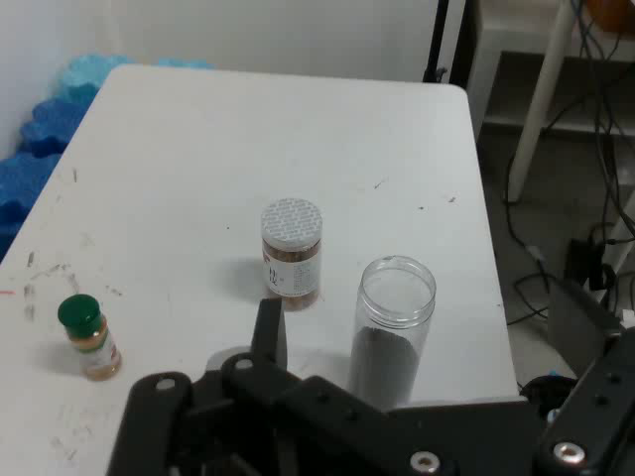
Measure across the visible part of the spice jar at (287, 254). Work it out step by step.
True span ~ 5.9 cm
Opposite edges: (263, 254), (319, 254)
Span in the image = 319 - 263 = 56 px
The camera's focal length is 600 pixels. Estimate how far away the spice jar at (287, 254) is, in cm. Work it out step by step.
Depth = focal length * true span / span in the image = 600 * 5.9 / 56 = 63.2 cm
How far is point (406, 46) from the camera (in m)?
1.325
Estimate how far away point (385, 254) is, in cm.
74.0
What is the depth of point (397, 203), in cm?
80.3
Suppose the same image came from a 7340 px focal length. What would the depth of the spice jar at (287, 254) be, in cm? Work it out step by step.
Depth = focal length * true span / span in the image = 7340 * 5.9 / 56 = 773.3 cm
